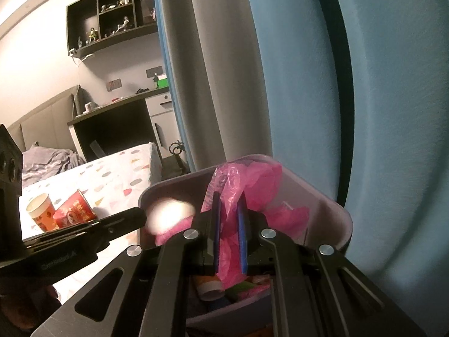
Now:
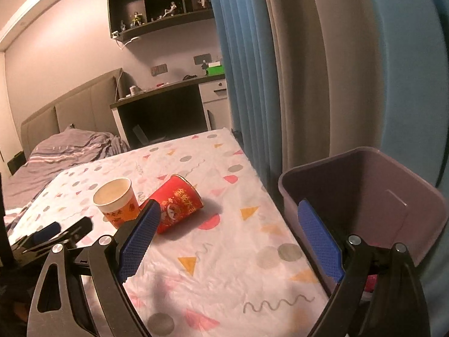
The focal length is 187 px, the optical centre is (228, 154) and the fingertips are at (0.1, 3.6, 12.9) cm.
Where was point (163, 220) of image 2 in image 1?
[64, 224]
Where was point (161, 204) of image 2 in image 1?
[64, 212]
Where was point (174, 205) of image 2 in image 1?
[72, 213]
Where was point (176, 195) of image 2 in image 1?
[74, 205]
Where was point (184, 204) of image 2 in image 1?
[79, 212]
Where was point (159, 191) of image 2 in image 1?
[67, 202]
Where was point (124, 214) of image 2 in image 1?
[43, 219]
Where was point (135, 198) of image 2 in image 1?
[52, 207]
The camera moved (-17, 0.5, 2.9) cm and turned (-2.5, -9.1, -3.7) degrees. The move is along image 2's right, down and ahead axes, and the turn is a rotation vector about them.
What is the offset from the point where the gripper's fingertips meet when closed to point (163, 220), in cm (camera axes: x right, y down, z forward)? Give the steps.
Same point in image 1: (64, 224)
Lens distortion: too large to triangulate
Estimated depth ≈ 24.3 cm
Right of the camera ≈ -9.4 cm
Down from the camera ≈ 9.5 cm
Offset = (right, down, depth) - fingertips = (-9.4, 9.5, 24.3) - (0.1, 3.6, 12.9) = (-9.5, 5.9, 11.4) cm
Between the fingers? no
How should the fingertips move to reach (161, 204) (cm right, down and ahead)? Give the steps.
Same point in image 1: (64, 212)
Lens distortion: too large to triangulate
Estimated depth ≈ 25.2 cm
Right of the camera ≈ -9.7 cm
Down from the camera ≈ 7.3 cm
Offset = (right, down, depth) - fingertips = (-9.7, 7.3, 25.2) - (0.1, 3.6, 12.9) = (-9.8, 3.7, 12.3) cm
Between the fingers? no
